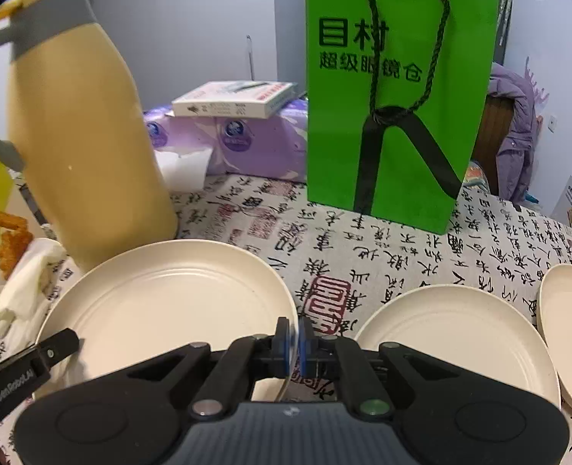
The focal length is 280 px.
### Out of the spot at pixel (x=110, y=144) and the spot at pixel (x=455, y=226), which is closer in? Tell me briefly.
It looks like the spot at pixel (x=110, y=144) is nearer.

### Say whether the spot at pixel (x=244, y=352) sits closer to the lens than the spot at pixel (x=501, y=168) does. Reply YES or NO.
YES

### Estimate, in the real 3D scene, the distance from the spot at pixel (x=259, y=25) to the spot at pixel (x=276, y=61). I need it in centimeters. A rough figure will do. Tell me briefly.
Somewhere around 40 centimeters.

### How far does the spot at pixel (x=314, y=225) sit from the spot at pixel (x=501, y=168) in centimeters? A rough figure will do. Tell me briefly.
My estimate is 82 centimeters.

### how far away is the spot at pixel (x=259, y=25) from the camera in this shot
I need it in centimeters. A rough figure will do. Tell me briefly.
I'd estimate 202 centimeters.

### Depth estimate for the spot at pixel (x=314, y=225), please. I need it in centimeters. A rough figure will do. Tell me briefly.
It's about 32 centimeters away.

### Checking: how far is the spot at pixel (x=276, y=61) from my camera right now in centimeters? A rough figure will do. Tell me briefly.
Somewhere near 224 centimeters.

### For the log: distance between the spot at pixel (x=110, y=144) and the spot at pixel (x=455, y=226) in centimeters? A rough figure will do. Tell me briefly.
About 38 centimeters.

